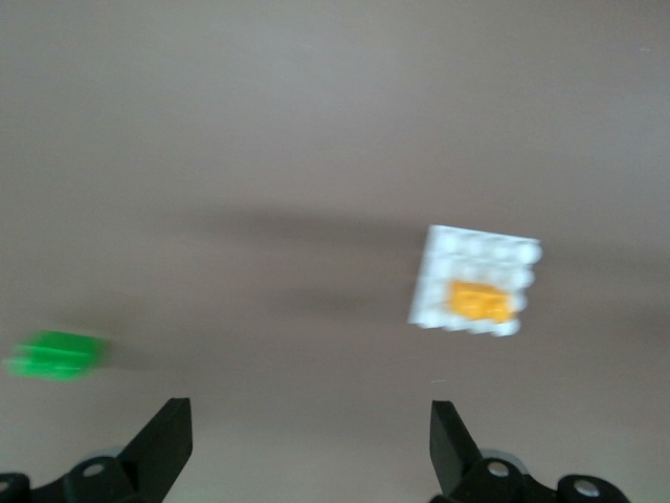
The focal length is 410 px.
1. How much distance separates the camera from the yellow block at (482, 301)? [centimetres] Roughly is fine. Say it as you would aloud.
Fifty-one centimetres.
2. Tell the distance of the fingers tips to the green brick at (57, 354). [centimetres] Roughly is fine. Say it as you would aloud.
Forty-two centimetres.
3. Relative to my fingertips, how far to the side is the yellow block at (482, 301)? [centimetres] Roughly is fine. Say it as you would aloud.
Right nineteen centimetres.
